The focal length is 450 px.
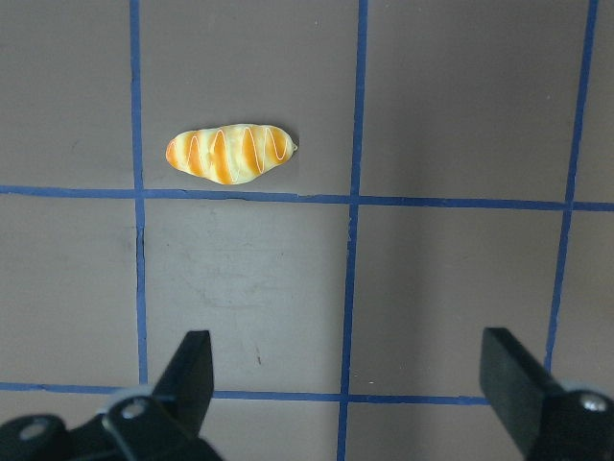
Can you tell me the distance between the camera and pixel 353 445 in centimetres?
54.8

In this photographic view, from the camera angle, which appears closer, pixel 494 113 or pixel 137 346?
pixel 494 113

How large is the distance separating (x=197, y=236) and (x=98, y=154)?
13.9 centimetres

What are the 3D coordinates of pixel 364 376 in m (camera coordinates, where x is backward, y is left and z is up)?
(-0.534, -0.058, -0.176)

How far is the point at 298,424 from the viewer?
0.544m

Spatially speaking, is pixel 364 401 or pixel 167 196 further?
pixel 364 401

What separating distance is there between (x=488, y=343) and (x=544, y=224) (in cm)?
42.0

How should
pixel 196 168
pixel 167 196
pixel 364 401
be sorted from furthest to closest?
pixel 364 401 > pixel 167 196 > pixel 196 168

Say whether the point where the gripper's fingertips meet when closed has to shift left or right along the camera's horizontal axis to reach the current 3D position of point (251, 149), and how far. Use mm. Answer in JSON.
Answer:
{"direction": "left", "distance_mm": 75}

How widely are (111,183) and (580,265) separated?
0.536 meters

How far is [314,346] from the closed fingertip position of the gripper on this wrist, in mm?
382

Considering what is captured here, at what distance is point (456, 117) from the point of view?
485 millimetres

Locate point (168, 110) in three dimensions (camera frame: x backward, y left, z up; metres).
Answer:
(-0.483, 0.158, 0.127)

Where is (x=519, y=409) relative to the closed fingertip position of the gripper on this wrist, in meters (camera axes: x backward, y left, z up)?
(0.041, -0.042, -0.009)

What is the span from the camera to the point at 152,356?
530mm

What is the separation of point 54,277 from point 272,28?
370mm

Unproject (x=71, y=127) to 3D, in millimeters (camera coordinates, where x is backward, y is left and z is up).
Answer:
(-485, 264, 110)

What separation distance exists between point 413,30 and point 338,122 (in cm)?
12.2

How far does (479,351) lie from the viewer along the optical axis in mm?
529

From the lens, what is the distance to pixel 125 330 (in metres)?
0.524

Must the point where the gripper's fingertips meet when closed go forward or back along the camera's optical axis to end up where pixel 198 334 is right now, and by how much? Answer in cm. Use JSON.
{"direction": "back", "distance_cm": 2.3}

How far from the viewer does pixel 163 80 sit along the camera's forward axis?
18.80 inches

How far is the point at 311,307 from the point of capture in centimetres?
52.0

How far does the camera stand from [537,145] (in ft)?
1.607

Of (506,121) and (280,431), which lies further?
(280,431)

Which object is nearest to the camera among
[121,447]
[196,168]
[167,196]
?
[121,447]

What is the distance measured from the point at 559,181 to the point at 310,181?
276mm
